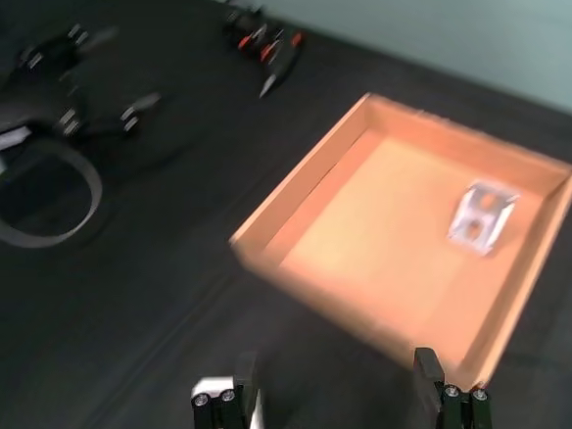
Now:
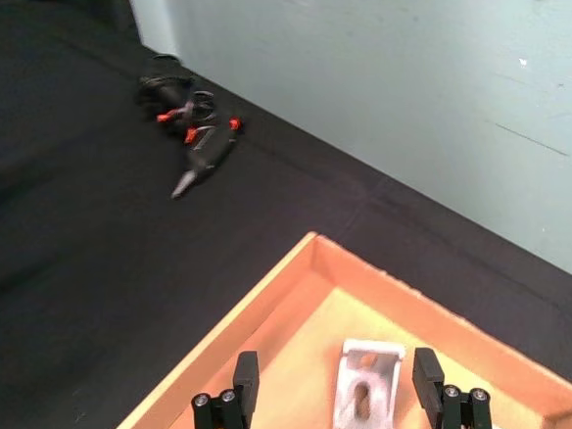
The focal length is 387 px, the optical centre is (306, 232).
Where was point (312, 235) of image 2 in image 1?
[366, 96]
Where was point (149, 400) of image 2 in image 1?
[276, 191]
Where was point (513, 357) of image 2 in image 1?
[515, 155]
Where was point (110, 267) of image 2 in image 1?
[229, 143]
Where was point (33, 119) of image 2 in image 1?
[151, 61]
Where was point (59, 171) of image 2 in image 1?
[179, 91]
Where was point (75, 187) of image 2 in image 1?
[193, 100]
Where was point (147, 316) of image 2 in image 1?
[260, 167]
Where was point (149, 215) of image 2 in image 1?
[247, 110]
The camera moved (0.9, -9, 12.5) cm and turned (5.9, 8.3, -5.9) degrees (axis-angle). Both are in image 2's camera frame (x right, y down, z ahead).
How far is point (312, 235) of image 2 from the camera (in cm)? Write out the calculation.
Same point in image 1: (366, 96)
Lens distortion: small
With the camera's turn undone = (366, 96) rotated by (-5.9, -8.3, 5.9) degrees = (320, 145)
Parallax in y = 145 - 235 = -90 px
Pixels from centre = 145 - 232 = -87 px
Depth = (focal length · move down - pixels from centre · move ahead) / parallax = (387 · (-9) - (-87) · 12.5) / (-90) = (-3483 - (-1087.5)) / (-90) = -2395.5 / (-90) = 26.6 cm
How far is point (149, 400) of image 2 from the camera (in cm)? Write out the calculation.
Same point in image 1: (276, 191)
Lens distortion: small
With the camera's turn undone = (276, 191) rotated by (-5.9, -8.3, 5.9) degrees = (221, 225)
Parallax in y = 225 - 400 = -175 px
Pixels from centre = 225 - 232 = -7 px
Depth = (focal length · move down - pixels from centre · move ahead) / parallax = (387 · (-9) - (-7) · 12.5) / (-175) = (-3483 - (-87.5)) / (-175) = -3395.5 / (-175) = 19.4 cm
